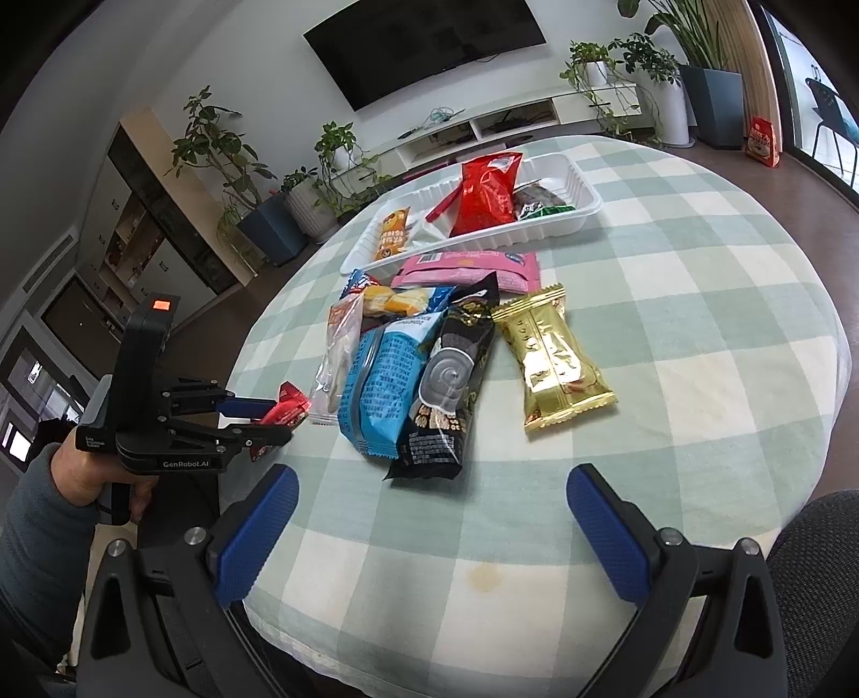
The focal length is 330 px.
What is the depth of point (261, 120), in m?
1.703
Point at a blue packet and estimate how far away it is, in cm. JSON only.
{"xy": [392, 355], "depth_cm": 19.2}
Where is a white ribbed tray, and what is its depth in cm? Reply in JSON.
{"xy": [556, 171], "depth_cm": 33.9}
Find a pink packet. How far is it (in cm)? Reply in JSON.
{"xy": [517, 270], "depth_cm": 23.7}
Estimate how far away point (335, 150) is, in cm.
176.1
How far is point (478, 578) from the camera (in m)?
0.130
